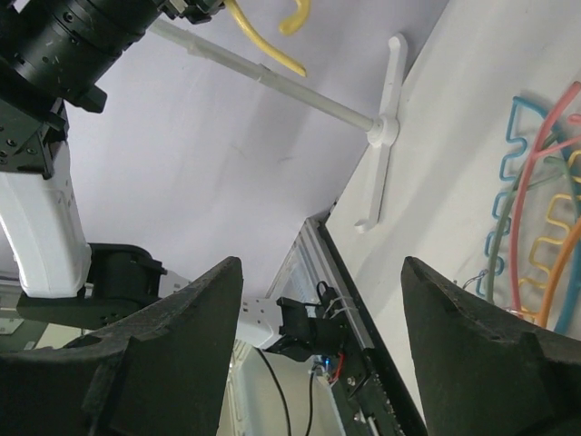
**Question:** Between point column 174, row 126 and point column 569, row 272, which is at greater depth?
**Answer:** point column 174, row 126

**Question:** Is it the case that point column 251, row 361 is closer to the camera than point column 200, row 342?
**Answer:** nope

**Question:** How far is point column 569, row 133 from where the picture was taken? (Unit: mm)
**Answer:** 392

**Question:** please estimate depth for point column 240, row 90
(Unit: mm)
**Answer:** 719

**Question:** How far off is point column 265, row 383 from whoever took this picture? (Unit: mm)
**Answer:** 938

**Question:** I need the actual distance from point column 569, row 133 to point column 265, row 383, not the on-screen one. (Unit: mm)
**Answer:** 813

